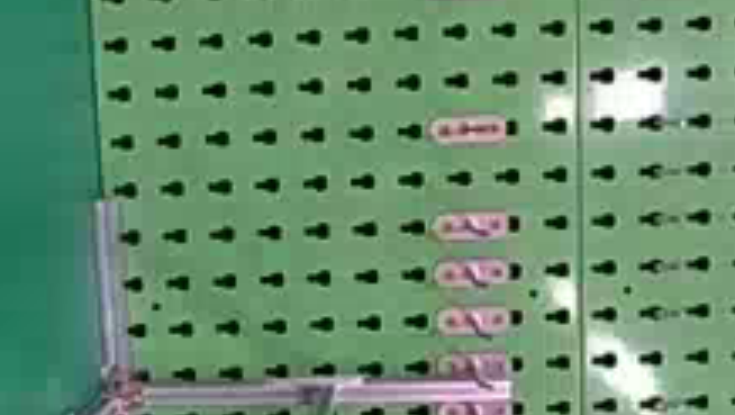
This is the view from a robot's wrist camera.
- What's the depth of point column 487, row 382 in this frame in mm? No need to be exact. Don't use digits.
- seven hundred forty-eight millimetres
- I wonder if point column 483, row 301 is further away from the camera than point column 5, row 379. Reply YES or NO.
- YES
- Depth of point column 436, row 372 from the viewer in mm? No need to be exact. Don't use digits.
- seven hundred seventy millimetres
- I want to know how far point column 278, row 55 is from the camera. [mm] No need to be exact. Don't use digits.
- seven hundred forty-five millimetres
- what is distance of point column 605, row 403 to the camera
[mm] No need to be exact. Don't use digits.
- seven hundred seventy-three millimetres
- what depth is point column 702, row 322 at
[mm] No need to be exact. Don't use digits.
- seven hundred fifty-nine millimetres
